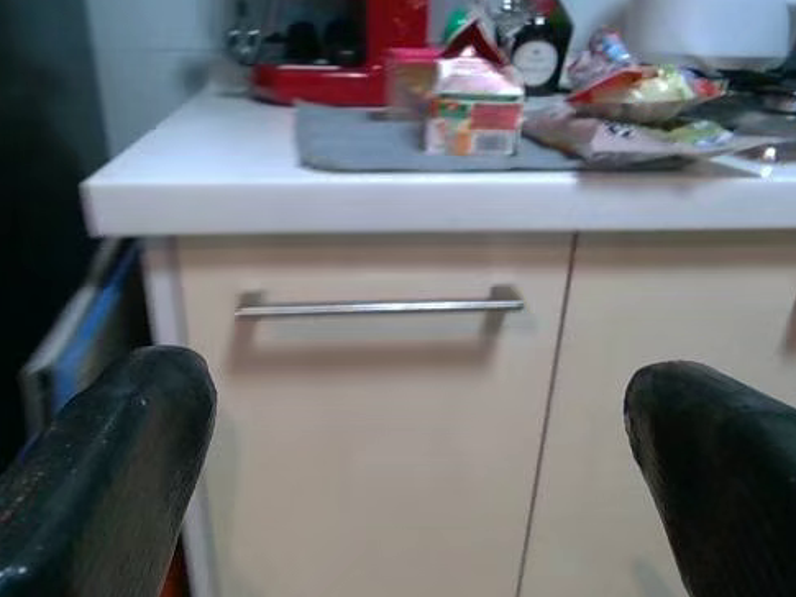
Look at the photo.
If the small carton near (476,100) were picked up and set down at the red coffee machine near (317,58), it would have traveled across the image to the left.
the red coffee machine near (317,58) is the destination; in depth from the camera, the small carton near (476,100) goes farther
